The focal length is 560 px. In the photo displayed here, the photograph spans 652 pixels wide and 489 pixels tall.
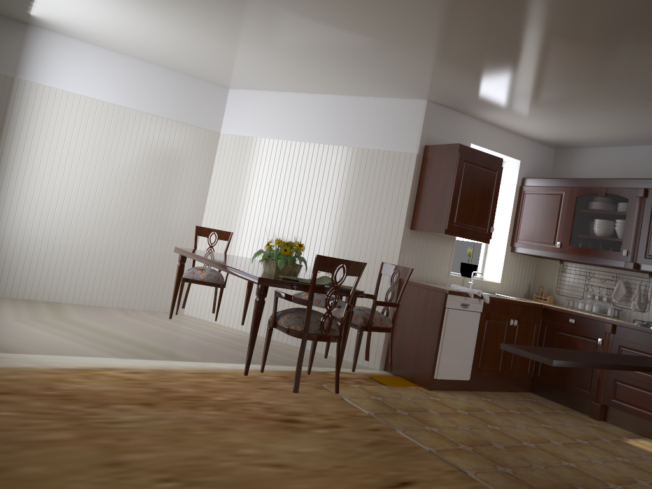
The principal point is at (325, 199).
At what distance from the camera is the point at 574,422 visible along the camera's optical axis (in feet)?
14.2

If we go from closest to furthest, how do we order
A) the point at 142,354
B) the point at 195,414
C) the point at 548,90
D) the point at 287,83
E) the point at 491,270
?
the point at 195,414
the point at 142,354
the point at 548,90
the point at 287,83
the point at 491,270

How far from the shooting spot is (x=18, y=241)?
5081 mm

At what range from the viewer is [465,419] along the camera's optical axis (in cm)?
384

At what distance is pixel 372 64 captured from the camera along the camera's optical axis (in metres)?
4.42

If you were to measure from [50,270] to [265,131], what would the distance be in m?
2.43

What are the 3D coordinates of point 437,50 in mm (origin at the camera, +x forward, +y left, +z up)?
(3873, -764, 1024)

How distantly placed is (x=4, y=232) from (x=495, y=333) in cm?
441

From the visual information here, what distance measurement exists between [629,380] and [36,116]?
18.1 ft

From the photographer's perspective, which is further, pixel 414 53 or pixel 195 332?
pixel 195 332

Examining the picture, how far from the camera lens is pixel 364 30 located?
3754mm

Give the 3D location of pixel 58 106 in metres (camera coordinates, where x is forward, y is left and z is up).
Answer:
(5.21, 2.48, 0.86)

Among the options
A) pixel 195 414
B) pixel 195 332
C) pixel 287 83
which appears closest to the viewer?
pixel 195 414

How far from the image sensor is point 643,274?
5057mm

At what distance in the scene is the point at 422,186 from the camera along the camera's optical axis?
16.5 feet

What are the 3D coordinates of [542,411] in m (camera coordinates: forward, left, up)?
(4.49, -1.73, -1.69)

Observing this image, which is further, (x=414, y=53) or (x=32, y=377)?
(x=414, y=53)

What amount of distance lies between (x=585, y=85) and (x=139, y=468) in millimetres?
3661

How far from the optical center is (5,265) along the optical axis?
503 cm

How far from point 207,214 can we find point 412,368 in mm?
2663

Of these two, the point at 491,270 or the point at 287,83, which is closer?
the point at 287,83

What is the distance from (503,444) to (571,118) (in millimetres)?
2816

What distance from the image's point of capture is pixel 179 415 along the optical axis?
2.92 metres
